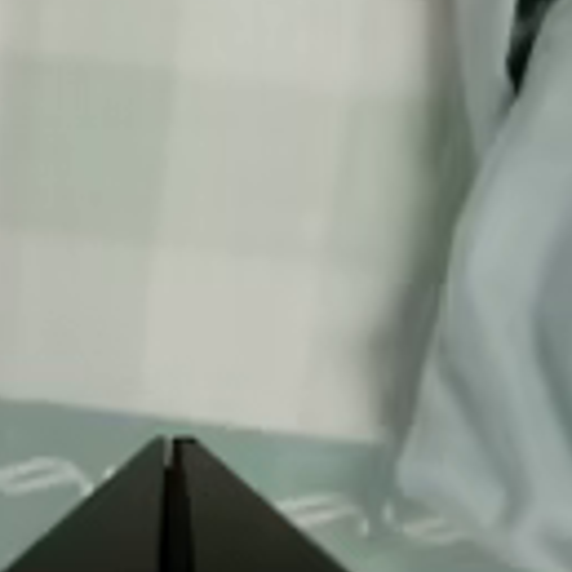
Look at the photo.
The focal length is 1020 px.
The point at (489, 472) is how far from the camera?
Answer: Roughly 281 mm.
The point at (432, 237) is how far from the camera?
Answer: Roughly 268 mm.
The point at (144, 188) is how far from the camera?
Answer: Roughly 259 mm.
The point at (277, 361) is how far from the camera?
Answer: Roughly 274 mm.
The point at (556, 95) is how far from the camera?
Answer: Roughly 255 mm.
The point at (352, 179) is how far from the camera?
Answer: Roughly 262 mm.
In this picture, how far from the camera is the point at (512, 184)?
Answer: Roughly 259 mm.
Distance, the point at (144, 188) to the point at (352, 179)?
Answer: Roughly 53 mm.
